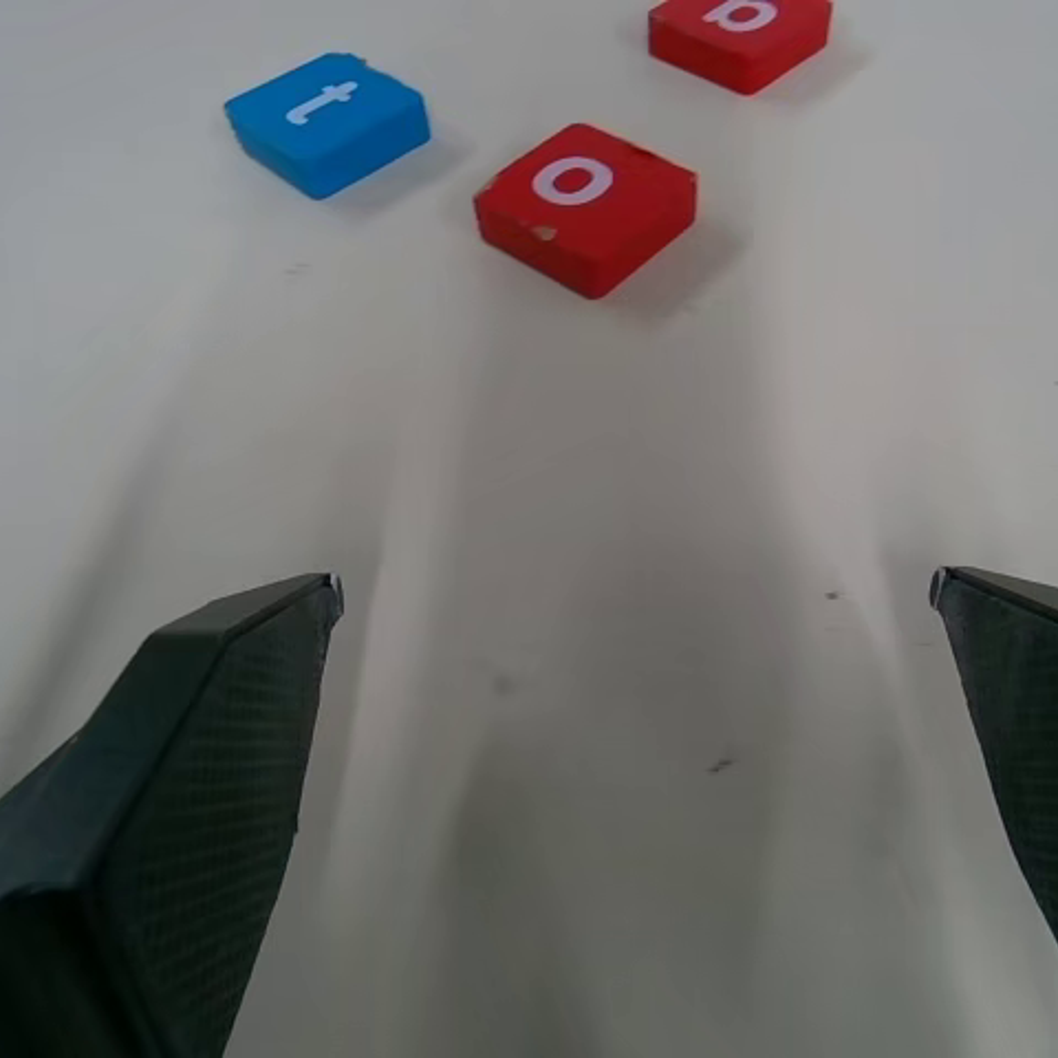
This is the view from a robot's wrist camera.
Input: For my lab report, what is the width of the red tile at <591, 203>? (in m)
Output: 0.034 m
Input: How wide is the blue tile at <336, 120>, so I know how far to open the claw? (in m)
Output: 0.035 m
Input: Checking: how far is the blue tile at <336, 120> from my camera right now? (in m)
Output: 0.181 m
